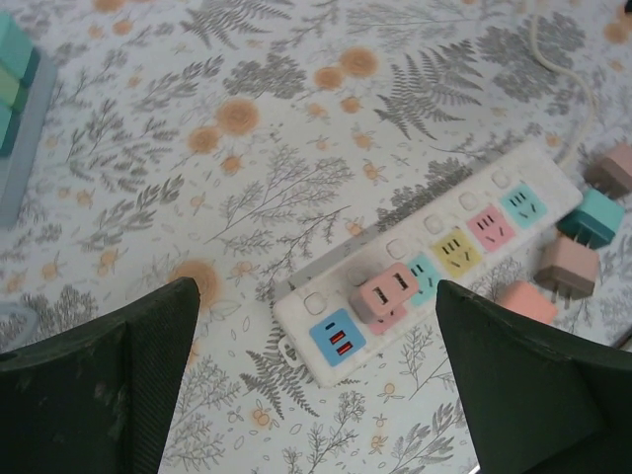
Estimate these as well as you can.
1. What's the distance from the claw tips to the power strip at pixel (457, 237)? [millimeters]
226mm
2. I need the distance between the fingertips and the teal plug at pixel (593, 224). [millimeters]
335mm
